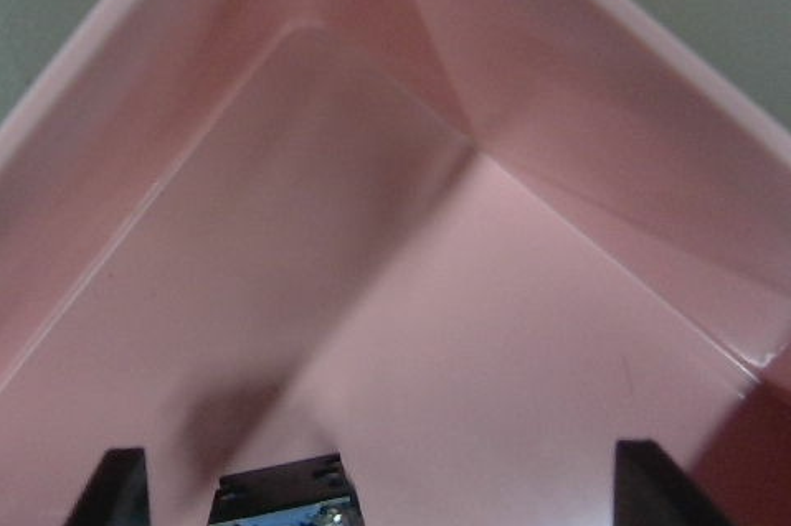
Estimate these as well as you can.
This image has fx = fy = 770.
forward gap from the fingertips along the tool axis to the pink tray near (x=365, y=183): 1.8 inches
left-right and up-down from the gripper's centerline to the pink tray near (x=365, y=183): left by 0.0 inches and up by 2.1 inches
